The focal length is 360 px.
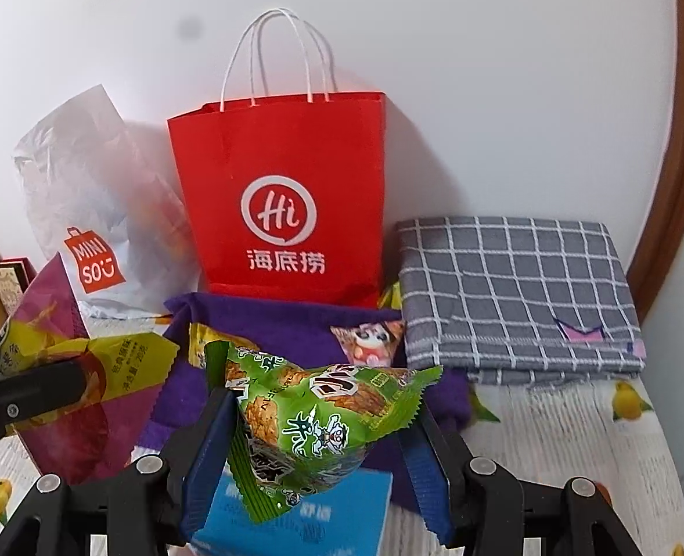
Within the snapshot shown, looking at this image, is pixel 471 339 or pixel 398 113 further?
pixel 398 113

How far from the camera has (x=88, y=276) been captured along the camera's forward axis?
0.411 meters

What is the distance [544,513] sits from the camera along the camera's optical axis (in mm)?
58

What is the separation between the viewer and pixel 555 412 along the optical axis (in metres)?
0.330

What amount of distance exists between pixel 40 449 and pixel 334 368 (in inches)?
5.10

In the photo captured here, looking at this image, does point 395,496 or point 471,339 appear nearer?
point 395,496

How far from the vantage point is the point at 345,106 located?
313 mm

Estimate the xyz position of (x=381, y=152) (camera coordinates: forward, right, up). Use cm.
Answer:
(33.8, 4.0, 12.4)

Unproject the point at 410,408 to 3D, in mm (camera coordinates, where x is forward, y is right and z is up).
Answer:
(95, 20, -36)

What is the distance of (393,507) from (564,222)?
43.8 cm

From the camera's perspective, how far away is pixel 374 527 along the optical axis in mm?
198

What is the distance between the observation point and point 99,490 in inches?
2.34

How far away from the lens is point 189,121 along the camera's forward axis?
1.067 ft

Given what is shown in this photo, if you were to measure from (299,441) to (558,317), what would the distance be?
0.411 metres

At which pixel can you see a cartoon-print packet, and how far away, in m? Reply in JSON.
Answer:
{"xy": [370, 344], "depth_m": 0.342}

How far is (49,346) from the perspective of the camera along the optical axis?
108 mm

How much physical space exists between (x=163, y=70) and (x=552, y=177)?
55.0 centimetres

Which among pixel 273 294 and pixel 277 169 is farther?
pixel 273 294
